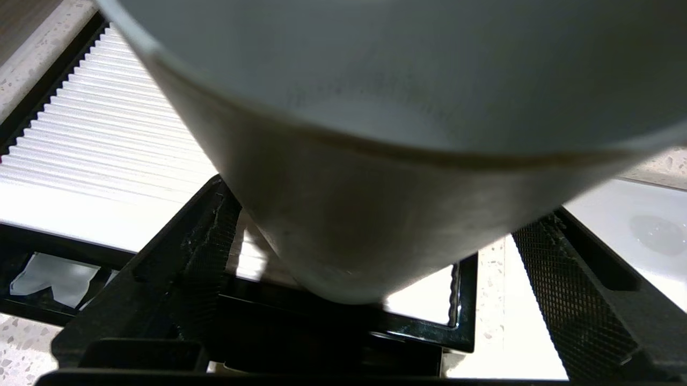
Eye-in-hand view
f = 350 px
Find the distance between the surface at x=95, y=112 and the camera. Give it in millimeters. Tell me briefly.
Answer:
Looks like 161 millimetres.
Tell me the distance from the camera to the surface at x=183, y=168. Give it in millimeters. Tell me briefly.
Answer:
149 millimetres or so.
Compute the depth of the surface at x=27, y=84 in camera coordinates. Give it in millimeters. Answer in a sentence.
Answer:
The surface at x=27, y=84 sits about 203 millimetres away.
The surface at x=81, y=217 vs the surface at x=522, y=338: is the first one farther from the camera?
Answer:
No.
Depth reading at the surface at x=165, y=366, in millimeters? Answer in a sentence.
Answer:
The camera is 65 millimetres from the surface at x=165, y=366.
